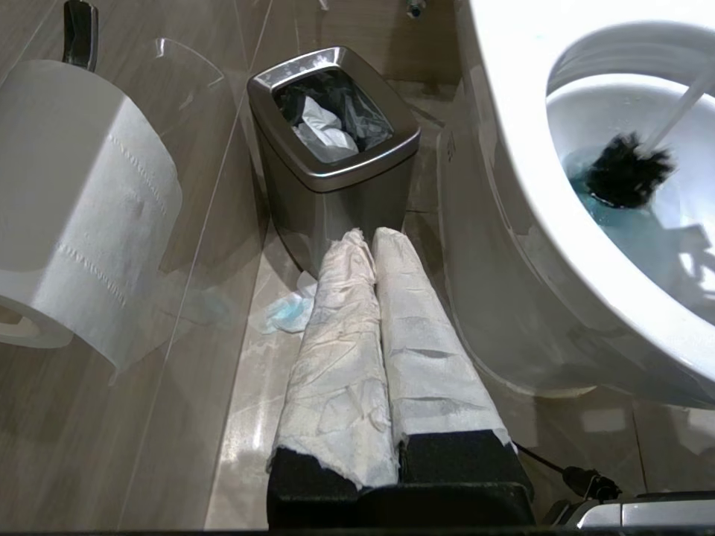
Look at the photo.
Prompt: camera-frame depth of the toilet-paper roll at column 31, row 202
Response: ~7.0 inches

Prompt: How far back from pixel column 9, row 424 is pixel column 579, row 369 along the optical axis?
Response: ~8.7 inches

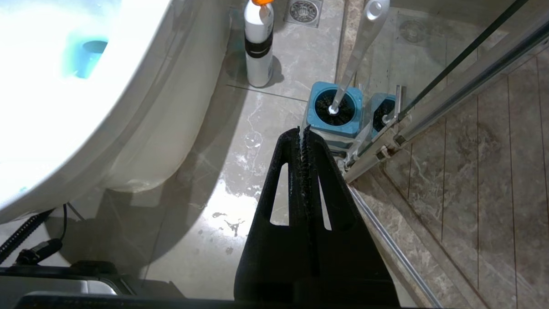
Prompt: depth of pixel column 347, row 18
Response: ~31.2 inches

